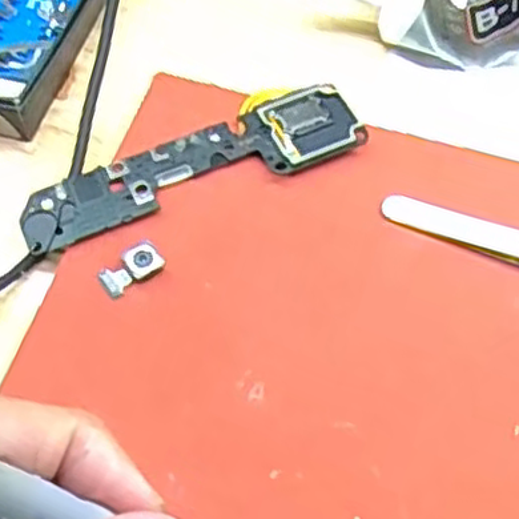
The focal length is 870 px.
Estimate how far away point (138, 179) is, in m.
0.272
